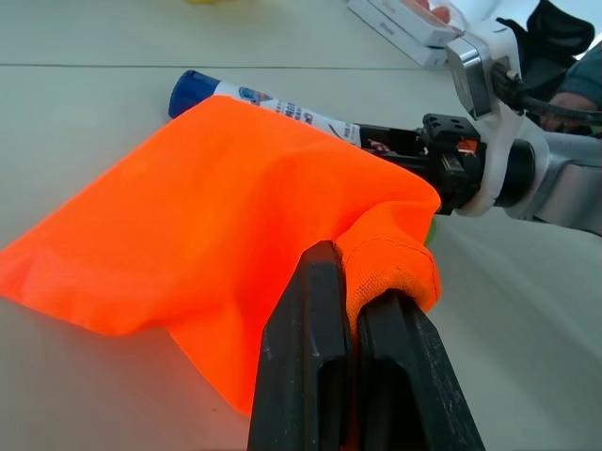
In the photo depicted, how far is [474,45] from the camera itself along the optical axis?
0.20m

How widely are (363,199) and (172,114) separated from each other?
18.0 cm

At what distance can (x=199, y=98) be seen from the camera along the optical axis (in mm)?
235

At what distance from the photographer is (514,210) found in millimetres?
248

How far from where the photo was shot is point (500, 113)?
0.21m

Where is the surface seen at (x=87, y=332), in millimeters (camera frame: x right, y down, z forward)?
(-79, 39, 135)

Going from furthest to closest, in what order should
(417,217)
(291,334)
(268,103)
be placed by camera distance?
(268,103)
(417,217)
(291,334)

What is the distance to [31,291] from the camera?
131 mm

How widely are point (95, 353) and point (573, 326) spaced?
326 mm

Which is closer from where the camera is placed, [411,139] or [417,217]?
[417,217]

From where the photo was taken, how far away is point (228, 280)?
0.391 feet

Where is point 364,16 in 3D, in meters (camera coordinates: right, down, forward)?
(0.106, -0.357, 0.624)

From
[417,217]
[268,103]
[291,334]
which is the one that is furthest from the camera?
[268,103]

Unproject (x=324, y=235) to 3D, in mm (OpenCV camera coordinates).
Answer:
(7, 3, 109)

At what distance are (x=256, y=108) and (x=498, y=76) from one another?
0.14m

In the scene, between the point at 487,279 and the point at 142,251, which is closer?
the point at 142,251

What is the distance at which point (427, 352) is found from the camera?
0.06m

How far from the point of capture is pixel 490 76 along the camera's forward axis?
0.667 ft

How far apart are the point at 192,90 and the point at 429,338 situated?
222mm

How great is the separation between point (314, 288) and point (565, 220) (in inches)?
9.09

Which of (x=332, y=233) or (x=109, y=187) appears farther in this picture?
(x=109, y=187)

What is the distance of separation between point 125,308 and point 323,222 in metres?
0.08

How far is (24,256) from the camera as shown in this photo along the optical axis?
0.449 ft
